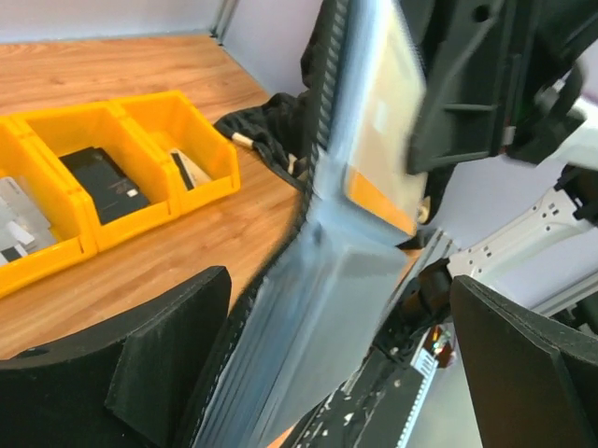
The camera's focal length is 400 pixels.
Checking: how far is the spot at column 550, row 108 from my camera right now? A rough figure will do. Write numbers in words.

eleven inches

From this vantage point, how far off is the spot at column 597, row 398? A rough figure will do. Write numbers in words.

two inches

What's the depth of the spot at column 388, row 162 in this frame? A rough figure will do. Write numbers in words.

five inches

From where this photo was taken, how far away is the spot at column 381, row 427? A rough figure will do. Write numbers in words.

twenty-two inches

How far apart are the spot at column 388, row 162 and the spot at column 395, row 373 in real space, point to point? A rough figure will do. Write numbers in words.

twenty-two inches

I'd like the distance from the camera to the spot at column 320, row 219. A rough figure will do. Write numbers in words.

four inches

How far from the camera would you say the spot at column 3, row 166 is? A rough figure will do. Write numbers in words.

twenty-one inches

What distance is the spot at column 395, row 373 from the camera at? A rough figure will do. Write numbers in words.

twenty-four inches

